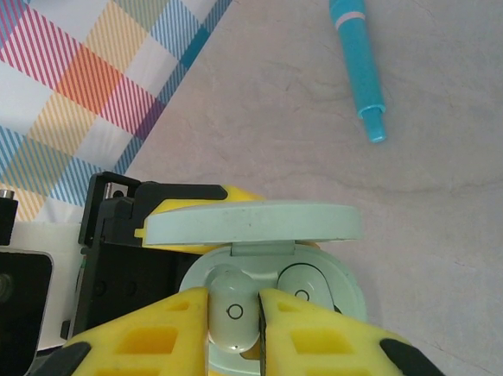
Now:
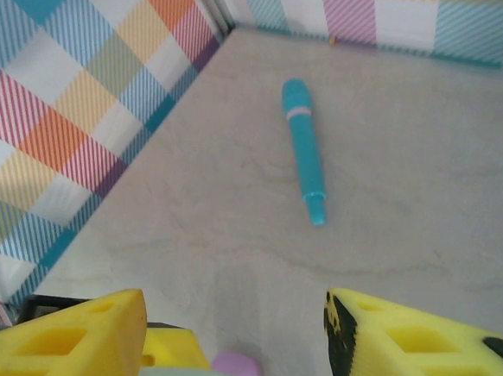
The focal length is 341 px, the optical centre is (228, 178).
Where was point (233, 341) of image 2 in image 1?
hidden
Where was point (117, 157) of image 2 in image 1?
[154, 97]
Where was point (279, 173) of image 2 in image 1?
[329, 92]
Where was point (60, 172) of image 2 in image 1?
[99, 114]
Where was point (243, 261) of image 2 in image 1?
[293, 188]
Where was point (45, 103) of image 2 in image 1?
[76, 41]
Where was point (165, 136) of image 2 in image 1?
[202, 69]
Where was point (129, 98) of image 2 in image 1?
[161, 32]
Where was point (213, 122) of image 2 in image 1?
[253, 47]
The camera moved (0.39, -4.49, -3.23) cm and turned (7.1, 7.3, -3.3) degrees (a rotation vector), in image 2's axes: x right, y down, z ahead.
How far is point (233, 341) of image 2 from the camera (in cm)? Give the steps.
In image 1: hidden, so can't triangulate
Estimated depth ≈ 43.0 cm
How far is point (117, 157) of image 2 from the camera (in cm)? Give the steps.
In image 1: (154, 97)
Lens distortion: small
Without the rotation = (154, 97) rotated by (-7.1, -7.3, 3.3) degrees = (113, 133)
Parallax in y = 133 − 157 = -24 px
Pixels from centre = 133 − 178 = -45 px
Depth = (focal length × move down − pixels from centre × move ahead) / parallax = (341 × (-4.49) − (-45) × (-3.23)) / (-24) = (-1531.09 − 145.35) / (-24) = -1676.44 / (-24) = 69.9 cm
